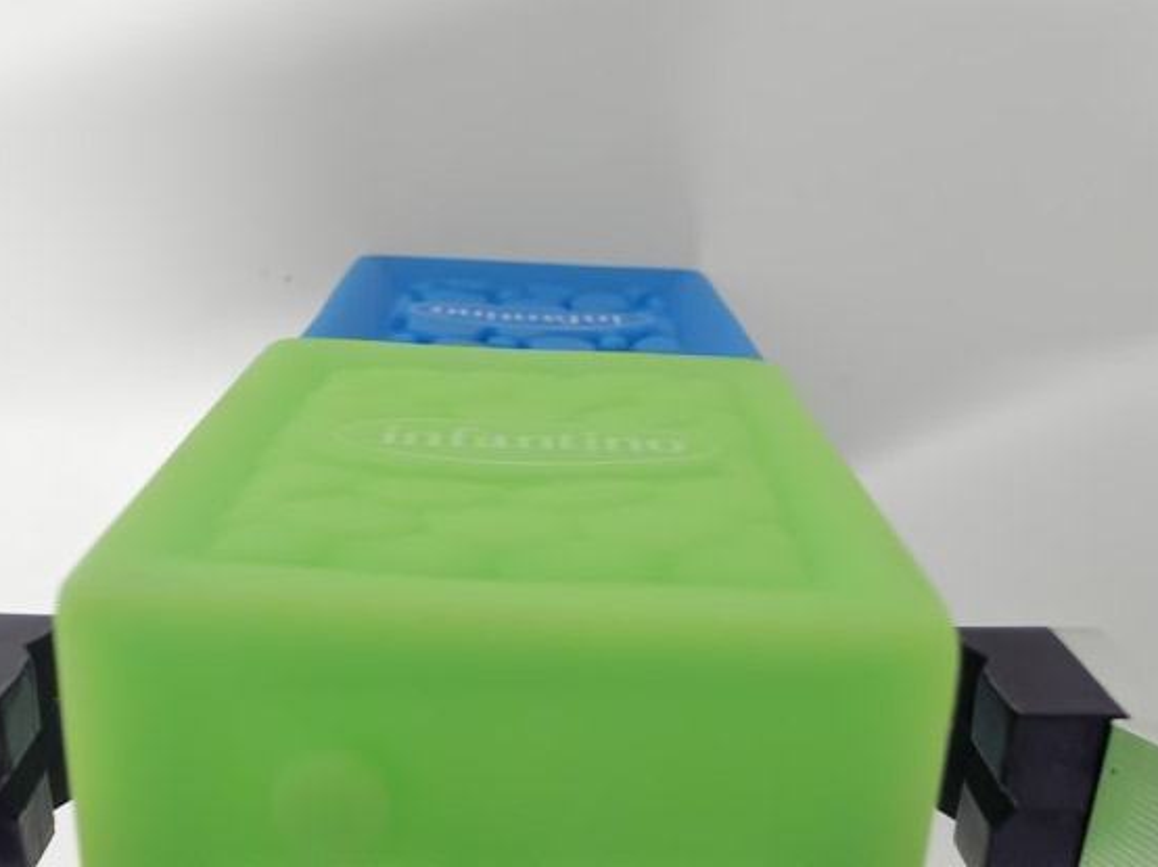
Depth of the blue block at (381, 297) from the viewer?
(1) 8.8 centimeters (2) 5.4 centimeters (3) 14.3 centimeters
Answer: 3
